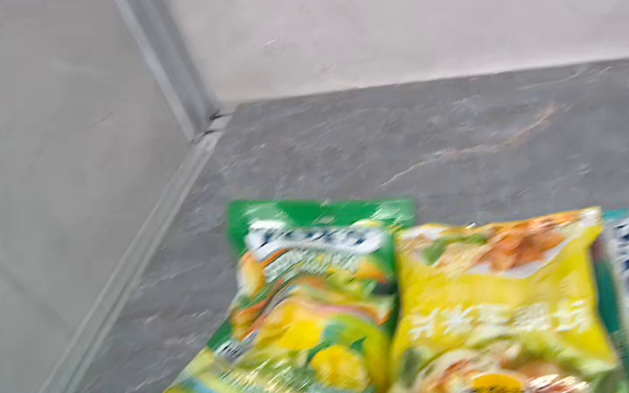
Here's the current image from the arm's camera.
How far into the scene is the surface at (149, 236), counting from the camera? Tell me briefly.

The camera is 47.4 cm from the surface at (149, 236).

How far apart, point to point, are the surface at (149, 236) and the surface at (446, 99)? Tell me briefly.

Looks like 31.4 cm.

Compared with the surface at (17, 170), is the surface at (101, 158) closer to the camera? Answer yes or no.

No.

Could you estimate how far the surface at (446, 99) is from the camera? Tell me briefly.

45.4 cm or so.

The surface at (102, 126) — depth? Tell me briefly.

About 49.4 cm from the camera.

